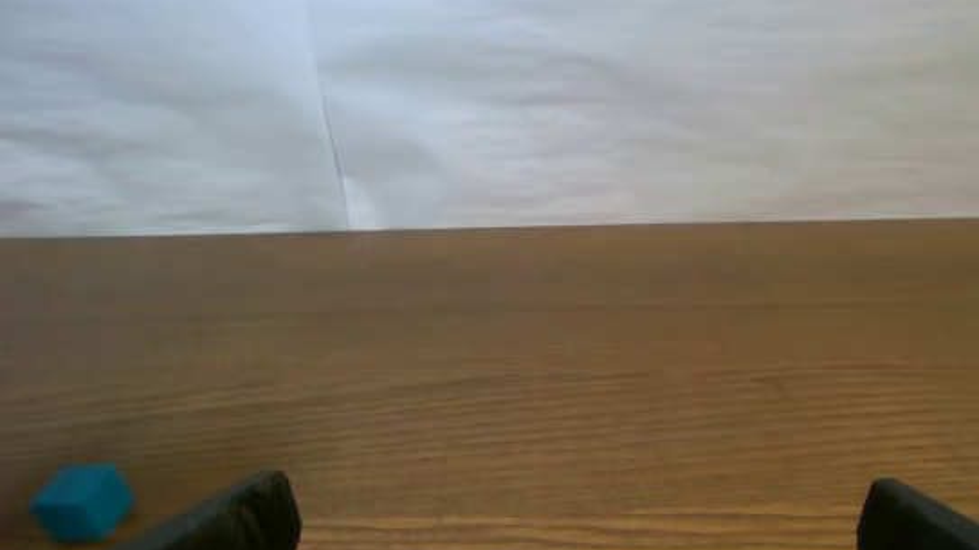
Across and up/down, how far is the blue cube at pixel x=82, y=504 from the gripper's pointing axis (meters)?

It's 0.248 meters left and 0.142 meters down in the gripper's frame.

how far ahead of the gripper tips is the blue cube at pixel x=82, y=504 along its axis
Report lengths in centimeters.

13.7 centimeters in the pointing direction.

